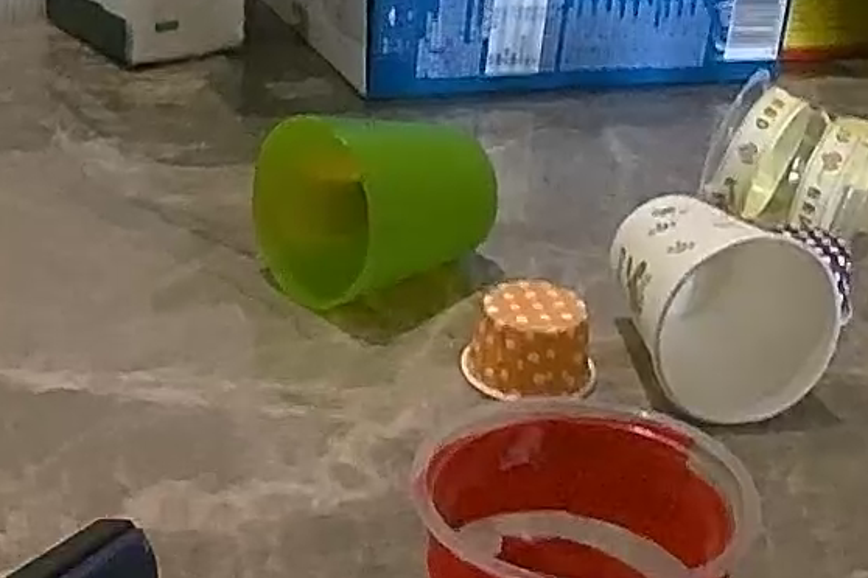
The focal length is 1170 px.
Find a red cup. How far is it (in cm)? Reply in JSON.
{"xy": [593, 533], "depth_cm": 26.1}
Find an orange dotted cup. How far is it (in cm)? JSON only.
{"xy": [532, 330], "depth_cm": 38.7}
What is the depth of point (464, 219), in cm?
45.1
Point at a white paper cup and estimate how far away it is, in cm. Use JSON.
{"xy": [731, 302], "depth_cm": 37.8}
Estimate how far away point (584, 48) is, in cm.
69.8
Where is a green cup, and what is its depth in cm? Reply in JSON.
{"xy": [360, 204], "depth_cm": 44.8}
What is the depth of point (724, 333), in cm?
38.1
